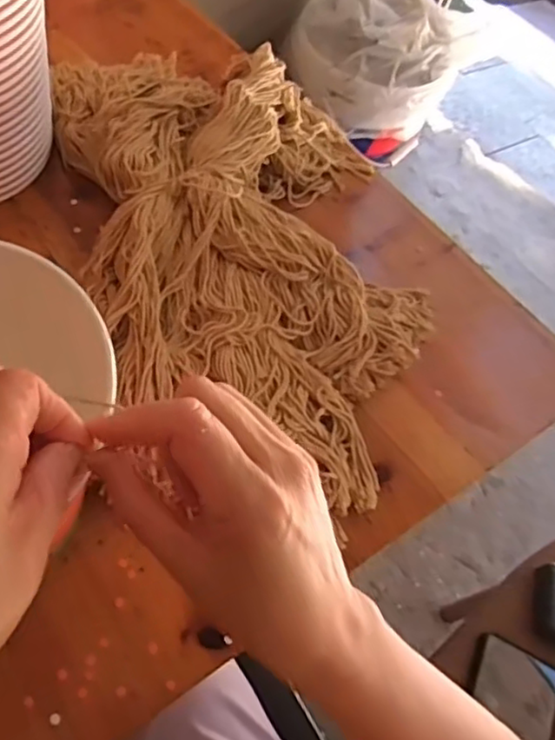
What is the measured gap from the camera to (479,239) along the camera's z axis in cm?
154.9

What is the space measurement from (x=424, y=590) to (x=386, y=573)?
0.061m

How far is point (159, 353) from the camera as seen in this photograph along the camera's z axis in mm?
405

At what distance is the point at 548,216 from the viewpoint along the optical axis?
1.624 meters

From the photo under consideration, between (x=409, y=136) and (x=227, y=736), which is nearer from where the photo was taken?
(x=227, y=736)

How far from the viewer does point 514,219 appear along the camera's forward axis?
159.4cm

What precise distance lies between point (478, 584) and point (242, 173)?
35.74 inches

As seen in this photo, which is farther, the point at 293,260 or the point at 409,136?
the point at 409,136

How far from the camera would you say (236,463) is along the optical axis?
235 millimetres

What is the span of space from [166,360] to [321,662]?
0.202m

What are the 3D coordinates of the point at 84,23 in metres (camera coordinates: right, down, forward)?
(-0.199, -0.358, 0.615)

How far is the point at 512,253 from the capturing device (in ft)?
5.022

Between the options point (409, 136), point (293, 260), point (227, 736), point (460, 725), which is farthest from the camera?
point (409, 136)

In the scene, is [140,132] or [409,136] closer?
[140,132]

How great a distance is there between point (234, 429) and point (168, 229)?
23.4cm

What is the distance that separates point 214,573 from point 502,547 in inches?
41.77

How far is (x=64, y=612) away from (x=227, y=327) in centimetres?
19.5

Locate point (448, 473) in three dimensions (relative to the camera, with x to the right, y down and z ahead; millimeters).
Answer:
(103, 65, 457)

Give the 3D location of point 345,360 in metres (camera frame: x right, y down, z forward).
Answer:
(0.039, -0.008, 0.446)

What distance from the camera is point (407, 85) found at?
47.04 inches

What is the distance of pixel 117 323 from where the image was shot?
1.338ft

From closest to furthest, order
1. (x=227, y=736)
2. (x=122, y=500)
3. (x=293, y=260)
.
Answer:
(x=122, y=500), (x=293, y=260), (x=227, y=736)

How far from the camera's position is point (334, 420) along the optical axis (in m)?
0.430
